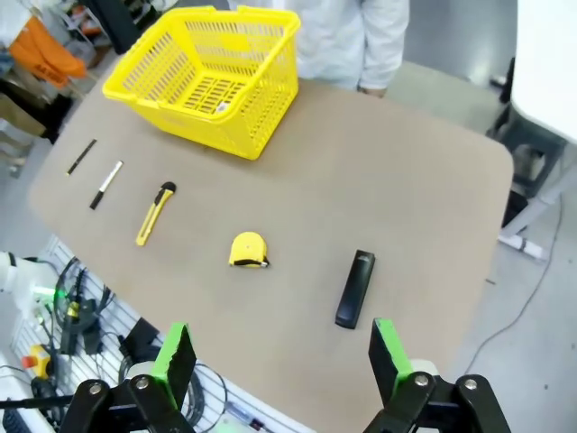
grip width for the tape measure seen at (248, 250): 6.3 centimetres
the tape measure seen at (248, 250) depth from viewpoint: 54.2 centimetres
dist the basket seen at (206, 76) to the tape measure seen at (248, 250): 47.5 centimetres
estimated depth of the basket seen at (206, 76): 73.9 centimetres
